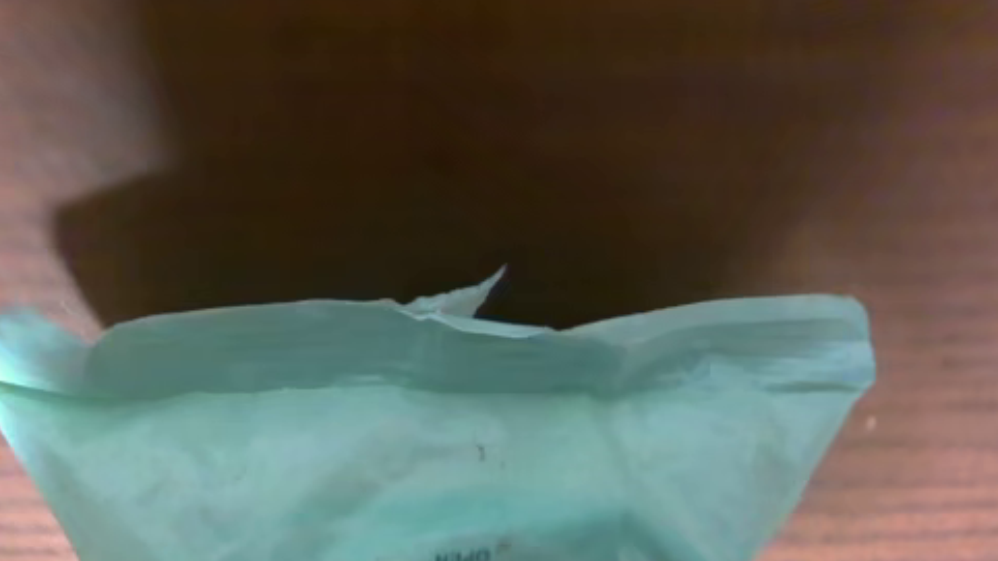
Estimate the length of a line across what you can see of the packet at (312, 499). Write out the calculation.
Physical size ≈ 7.4 cm
Endpoints: (46, 499), (798, 499)
Size in pixels = 798 - 46 = 752 px
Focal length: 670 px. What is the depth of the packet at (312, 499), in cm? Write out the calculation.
Depth = focal length · physical size / size in pixels = 670 · 7.4 / 752 = 6.6 cm
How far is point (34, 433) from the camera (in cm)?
6.3
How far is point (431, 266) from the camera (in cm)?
7.5
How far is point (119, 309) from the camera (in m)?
0.08
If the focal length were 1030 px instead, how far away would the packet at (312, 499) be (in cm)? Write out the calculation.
Depth = focal length · physical size / size in pixels = 1030 · 7.4 / 752 = 10.1 cm
